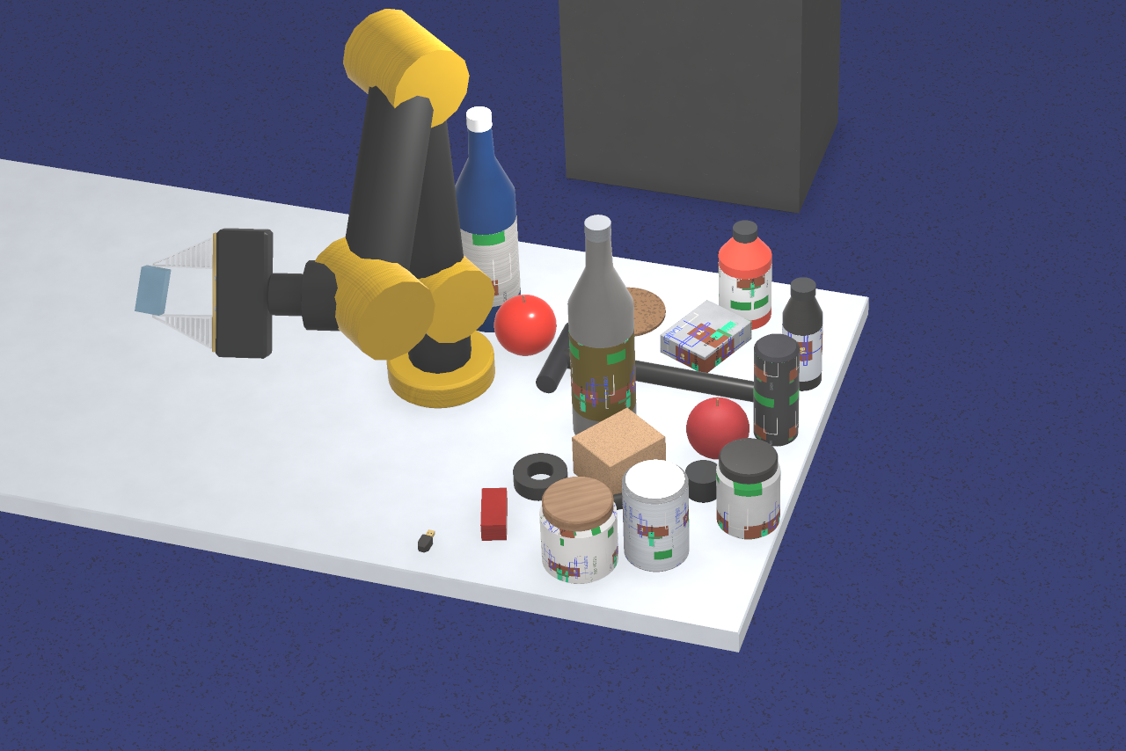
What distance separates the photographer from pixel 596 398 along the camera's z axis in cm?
358.1

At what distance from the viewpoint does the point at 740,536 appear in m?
3.484

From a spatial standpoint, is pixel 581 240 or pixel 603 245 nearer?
pixel 603 245

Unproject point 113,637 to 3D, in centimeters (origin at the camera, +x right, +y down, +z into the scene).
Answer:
(-66.4, 38.8, 454.3)

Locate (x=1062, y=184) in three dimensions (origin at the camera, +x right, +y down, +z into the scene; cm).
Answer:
(86.9, -33.3, 534.7)

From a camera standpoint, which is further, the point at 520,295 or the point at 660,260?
the point at 660,260

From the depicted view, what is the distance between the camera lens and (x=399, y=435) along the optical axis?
3658mm

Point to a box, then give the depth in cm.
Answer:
(616, 448), 353.9 cm

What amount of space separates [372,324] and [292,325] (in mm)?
525

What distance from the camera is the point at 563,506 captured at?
3.406 meters

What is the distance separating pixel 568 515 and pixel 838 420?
60.70 inches

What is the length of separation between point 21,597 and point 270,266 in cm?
140.3

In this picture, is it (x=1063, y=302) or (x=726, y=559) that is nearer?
(x=726, y=559)

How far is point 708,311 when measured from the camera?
3.776 m

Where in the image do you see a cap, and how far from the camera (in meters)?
(702, 481), 3.528 meters

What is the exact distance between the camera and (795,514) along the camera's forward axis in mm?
4701

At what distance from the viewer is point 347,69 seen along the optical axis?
346.4cm

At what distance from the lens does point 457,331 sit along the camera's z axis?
3639 millimetres

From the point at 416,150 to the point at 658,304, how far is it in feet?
1.773
